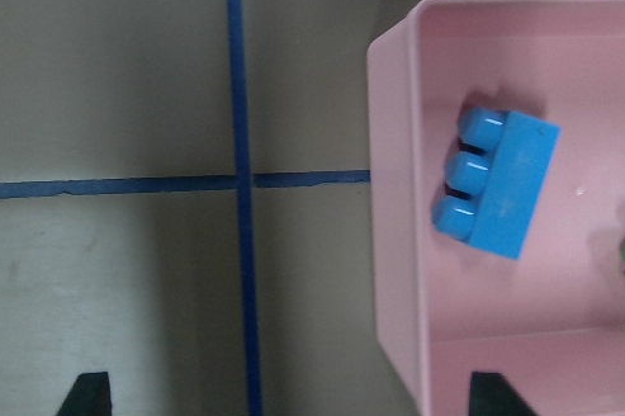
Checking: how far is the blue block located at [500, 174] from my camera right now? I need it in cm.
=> About 40.4cm
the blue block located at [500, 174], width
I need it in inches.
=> About 2.5in
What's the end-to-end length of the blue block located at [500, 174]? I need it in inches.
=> About 3.7in
